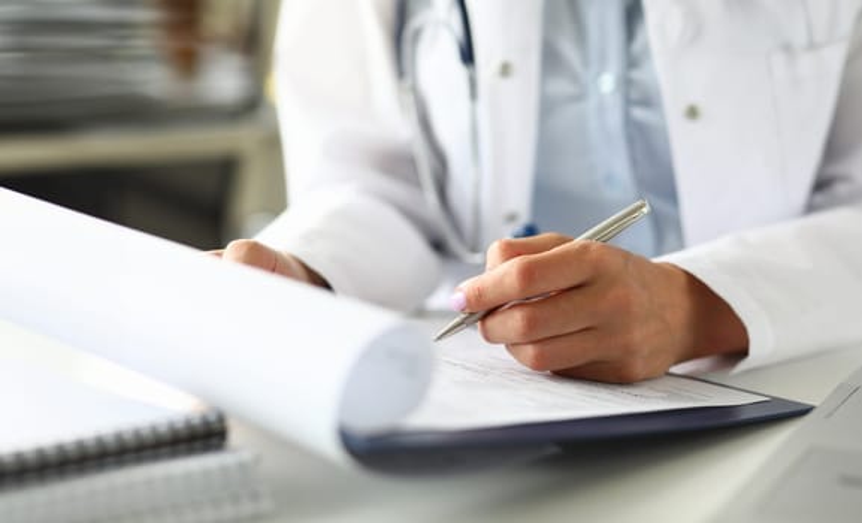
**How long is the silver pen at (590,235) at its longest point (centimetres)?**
14.5

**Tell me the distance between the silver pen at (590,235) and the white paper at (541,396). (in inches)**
6.2

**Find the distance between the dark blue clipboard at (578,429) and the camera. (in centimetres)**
89.4

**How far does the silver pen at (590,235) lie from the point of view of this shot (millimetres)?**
1089

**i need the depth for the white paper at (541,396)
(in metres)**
0.959

